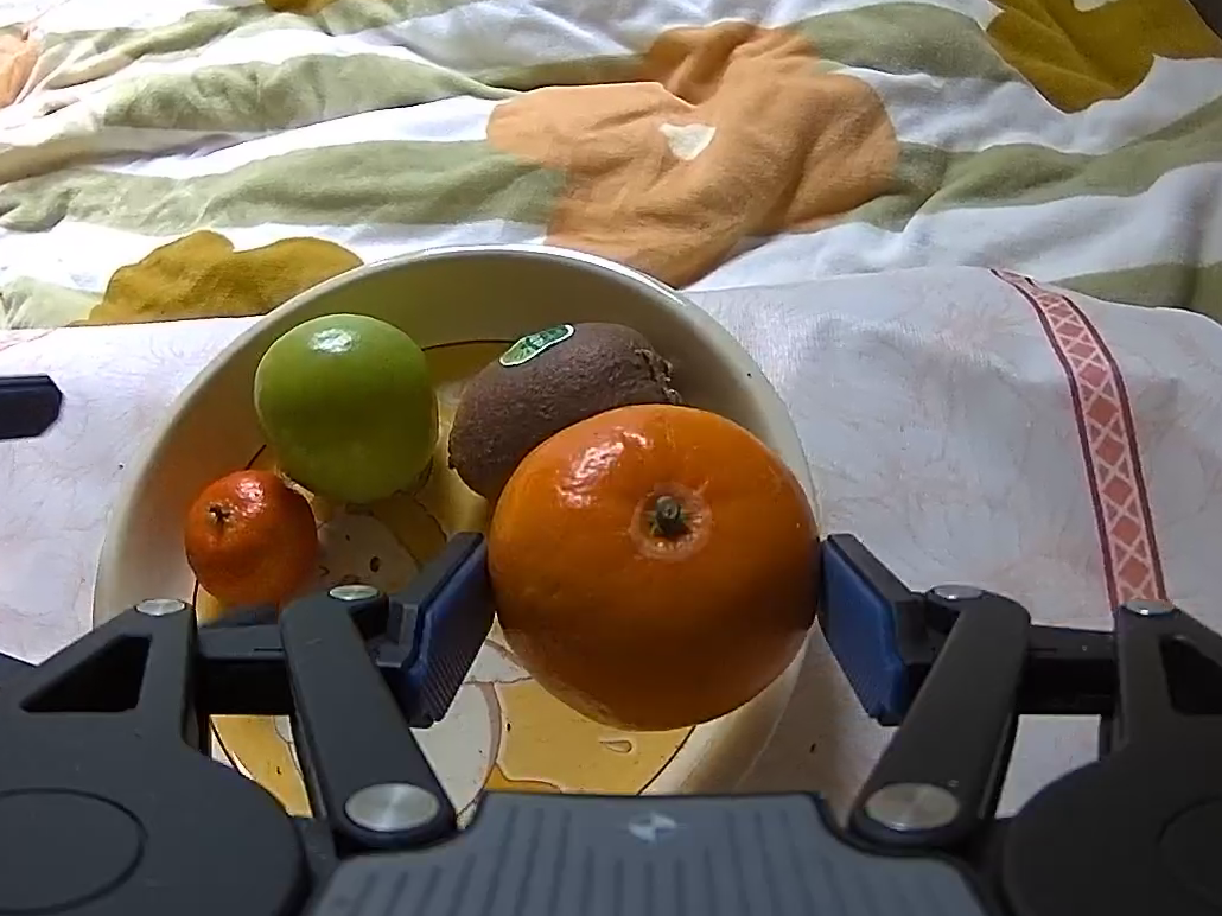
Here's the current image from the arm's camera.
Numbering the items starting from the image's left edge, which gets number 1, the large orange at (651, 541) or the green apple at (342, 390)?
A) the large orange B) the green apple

B)

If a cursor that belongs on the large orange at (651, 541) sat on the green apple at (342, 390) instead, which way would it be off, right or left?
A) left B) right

A)

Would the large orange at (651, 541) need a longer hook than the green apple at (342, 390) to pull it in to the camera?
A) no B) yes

A)

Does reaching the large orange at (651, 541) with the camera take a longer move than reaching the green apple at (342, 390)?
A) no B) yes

A)

